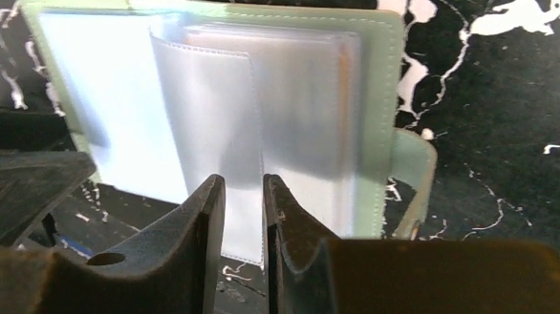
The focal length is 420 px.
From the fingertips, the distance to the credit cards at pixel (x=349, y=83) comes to 2.0 in.
